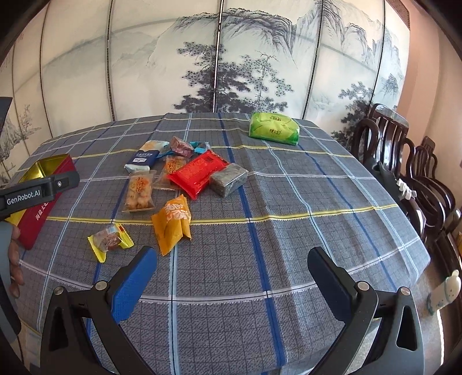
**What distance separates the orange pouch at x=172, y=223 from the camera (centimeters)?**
20.0 centimeters

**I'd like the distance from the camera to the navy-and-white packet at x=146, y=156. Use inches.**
13.2 inches

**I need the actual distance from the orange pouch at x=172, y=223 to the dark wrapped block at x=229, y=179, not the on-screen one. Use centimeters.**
11.9 centimeters

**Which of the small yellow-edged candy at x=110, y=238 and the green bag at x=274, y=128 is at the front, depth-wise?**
the small yellow-edged candy

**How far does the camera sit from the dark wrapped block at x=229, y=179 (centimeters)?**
28.0 centimeters

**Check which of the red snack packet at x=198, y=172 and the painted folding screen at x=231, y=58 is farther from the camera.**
the painted folding screen

